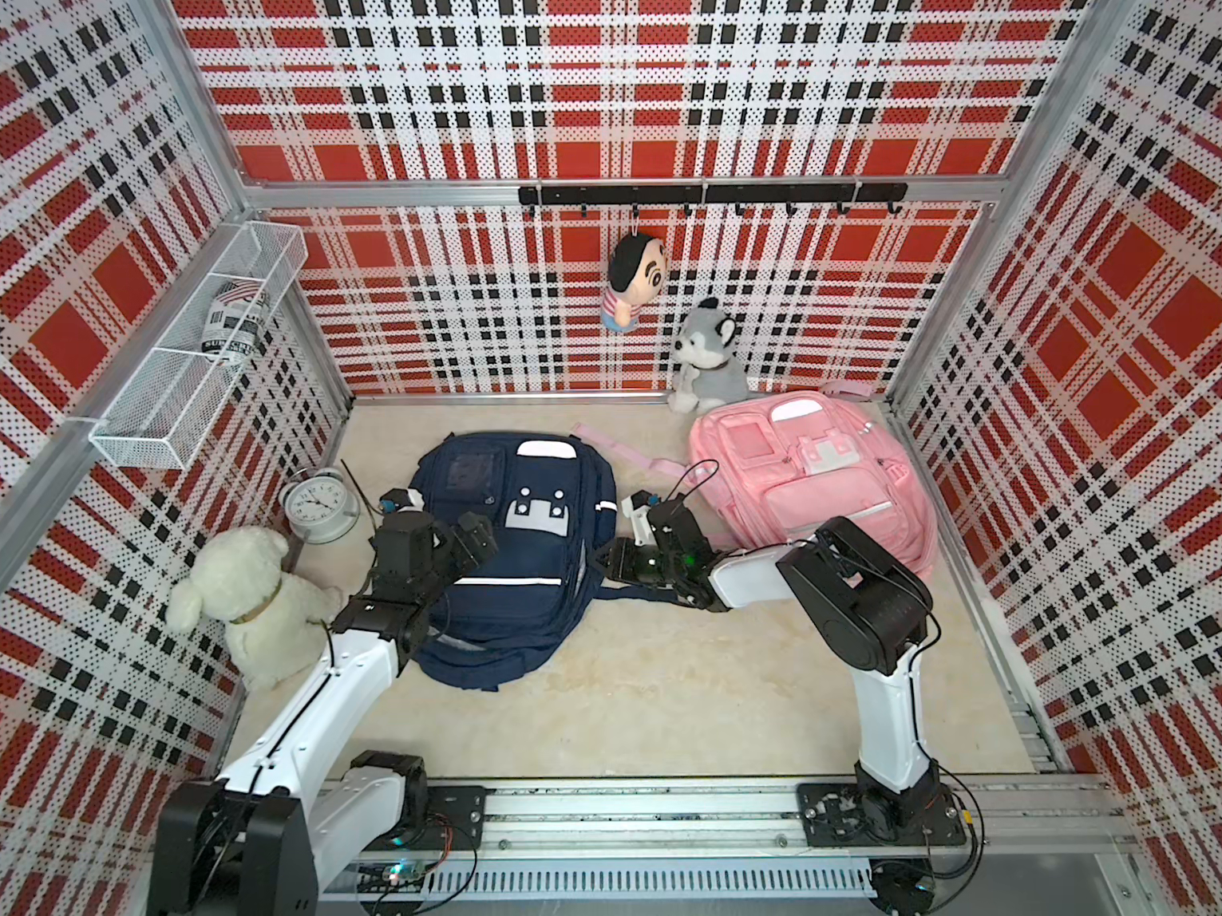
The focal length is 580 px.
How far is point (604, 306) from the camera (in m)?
1.019
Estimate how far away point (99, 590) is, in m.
0.665
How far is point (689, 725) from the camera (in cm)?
82.4
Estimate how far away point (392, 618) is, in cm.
60.2
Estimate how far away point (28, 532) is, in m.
0.554
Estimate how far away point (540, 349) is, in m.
1.215
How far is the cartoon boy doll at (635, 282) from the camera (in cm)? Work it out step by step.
Edges: (629, 330), (641, 234)
Physical span ~ 15.5 cm
Span in the image = sqrt((641 - 629)**2 + (330 - 234)**2) = 97 px
Distance = focal length * physical span / span in the image = 580 * 15.5 / 97 = 92.7 cm
